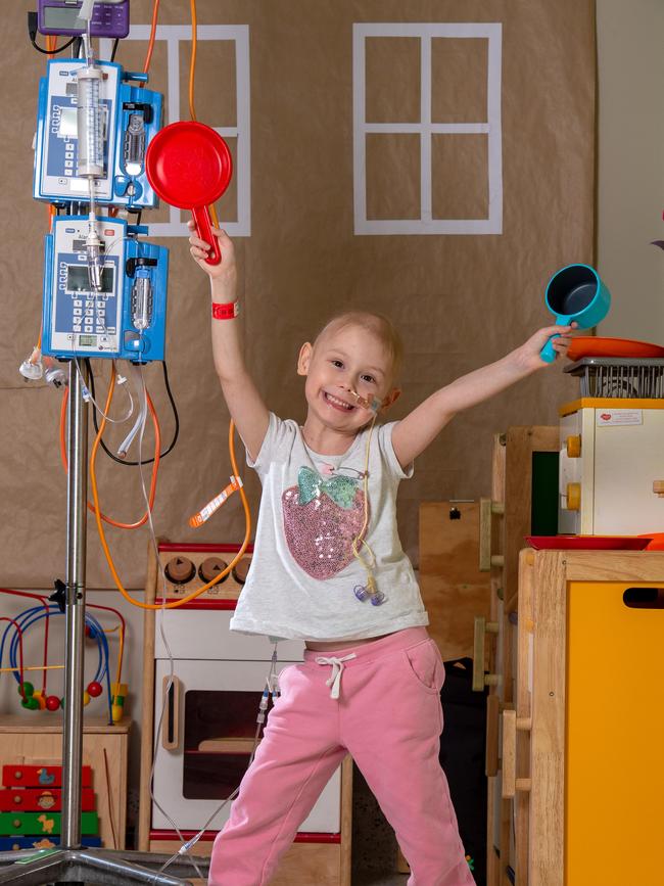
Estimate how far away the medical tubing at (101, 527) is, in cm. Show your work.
Edge pixels: (232, 422), (130, 604)
Physical span ≈ 31.7 cm
Span in the image = sqrt((232 - 130)^2 + (604 - 422)^2) = 209 px
Focal length ≈ 1950 px
Depth = focal length * physical span / span in the image = 1950 * 31.7 / 209 = 295.8 cm
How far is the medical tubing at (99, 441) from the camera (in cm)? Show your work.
Edge pixels: (141, 376), (119, 529)
Physical span ≈ 22.9 cm
Span in the image = sqrt((141 - 119)^2 + (529 - 376)^2) = 155 px
Depth = focal length * physical span / span in the image = 1950 * 22.9 / 155 = 288.1 cm
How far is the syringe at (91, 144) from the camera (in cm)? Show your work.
Edge pixels: (91, 44), (89, 283)
Physical span ≈ 34.5 cm
Span in the image = sqrt((91 - 89)^2 + (283 - 44)^2) = 239 px
Depth = focal length * physical span / span in the image = 1950 * 34.5 / 239 = 281.5 cm
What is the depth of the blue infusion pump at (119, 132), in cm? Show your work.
Edge pixels: (99, 60), (99, 204)
Physical span ≈ 20.8 cm
Span in the image = 204 - 60 = 144 px
Depth = focal length * physical span / span in the image = 1950 * 20.8 / 144 = 281.7 cm
